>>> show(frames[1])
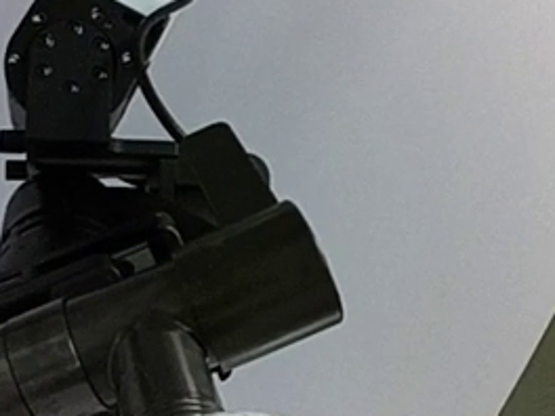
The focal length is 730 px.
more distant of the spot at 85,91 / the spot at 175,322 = spot at 85,91
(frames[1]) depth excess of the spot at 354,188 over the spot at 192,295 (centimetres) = 57.2
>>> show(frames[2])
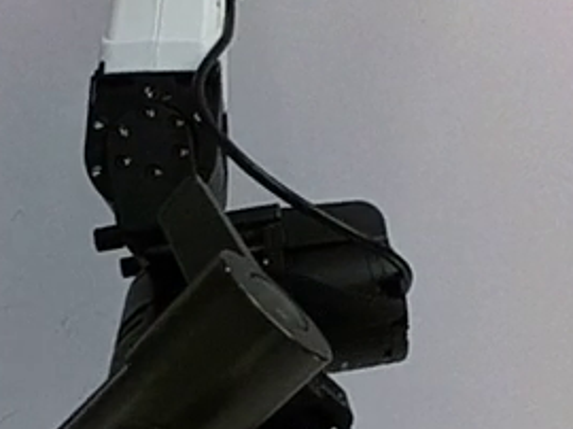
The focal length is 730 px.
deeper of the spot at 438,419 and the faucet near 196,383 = spot at 438,419
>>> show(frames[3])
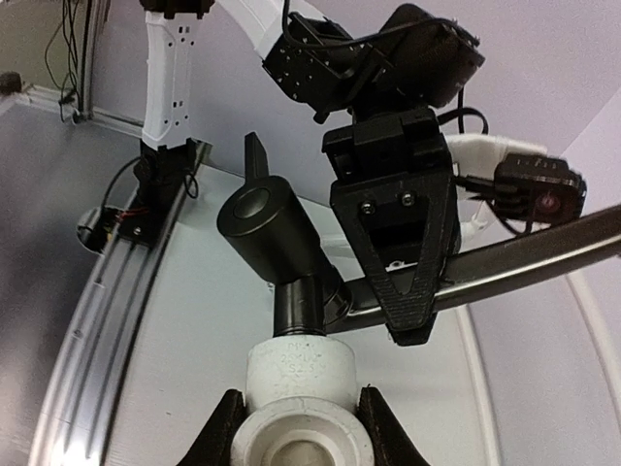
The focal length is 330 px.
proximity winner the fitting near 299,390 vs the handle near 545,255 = fitting
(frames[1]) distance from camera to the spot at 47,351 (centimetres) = 14.0
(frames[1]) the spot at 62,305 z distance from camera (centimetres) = 14.6
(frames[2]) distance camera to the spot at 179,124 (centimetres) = 29.8
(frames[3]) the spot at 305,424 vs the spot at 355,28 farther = spot at 355,28
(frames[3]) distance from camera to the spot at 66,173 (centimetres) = 52.0
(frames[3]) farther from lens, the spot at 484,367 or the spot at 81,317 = spot at 484,367
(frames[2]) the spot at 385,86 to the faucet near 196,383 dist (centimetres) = 53.8
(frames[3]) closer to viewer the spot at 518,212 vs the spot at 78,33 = spot at 518,212
